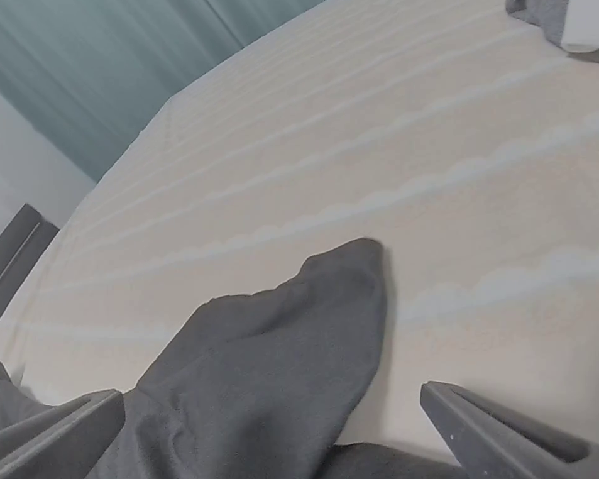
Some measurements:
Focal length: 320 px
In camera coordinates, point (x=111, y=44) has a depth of 1.316 meters.
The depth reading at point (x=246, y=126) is 0.441 meters.
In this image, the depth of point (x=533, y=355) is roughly 0.104 meters.
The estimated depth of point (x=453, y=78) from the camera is 0.241 meters.
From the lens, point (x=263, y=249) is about 0.233 meters away.
